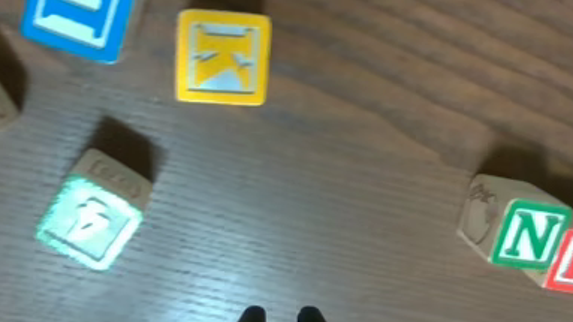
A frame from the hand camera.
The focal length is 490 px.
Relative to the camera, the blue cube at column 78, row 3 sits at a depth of 150 mm.
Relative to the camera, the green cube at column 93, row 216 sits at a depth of 172 mm.
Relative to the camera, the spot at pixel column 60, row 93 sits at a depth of 186 mm.
